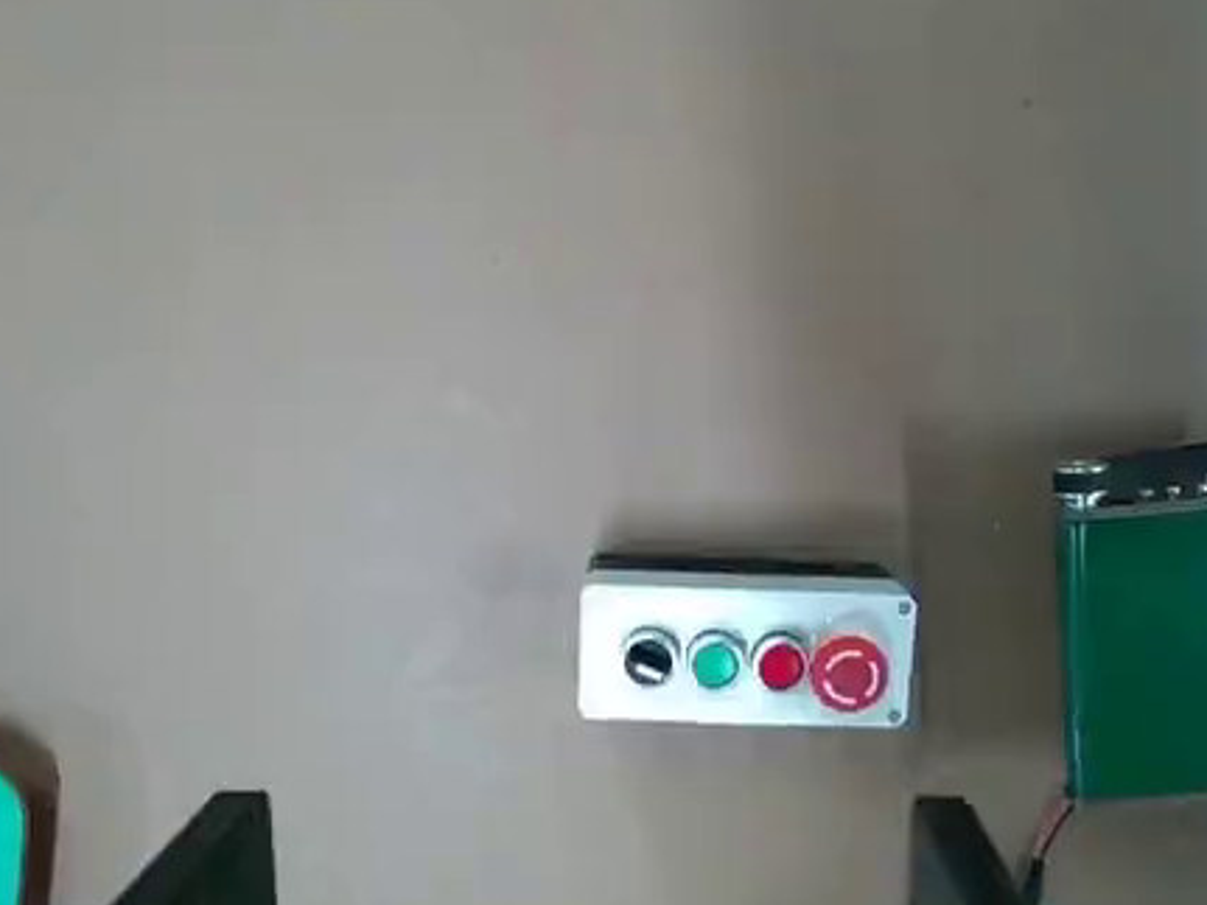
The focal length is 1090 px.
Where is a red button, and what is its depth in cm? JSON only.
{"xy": [849, 676], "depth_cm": 53.4}
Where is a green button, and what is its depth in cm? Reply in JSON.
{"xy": [718, 662], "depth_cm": 54.3}
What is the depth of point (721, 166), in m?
0.584
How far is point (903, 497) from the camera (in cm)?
61.1
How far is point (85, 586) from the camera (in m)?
0.611
